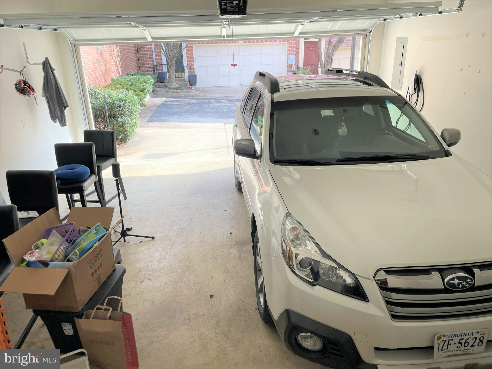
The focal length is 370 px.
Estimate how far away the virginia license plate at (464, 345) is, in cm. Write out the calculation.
Edge pixels: (434, 347), (487, 337)
Physical span ≈ 27.7 cm
Apparent span = √((487 - 434)² + (347 - 337)²) = 54 px
Distance = focal length × physical span / apparent span = 370 × 27.7 / 54 = 189.8 cm
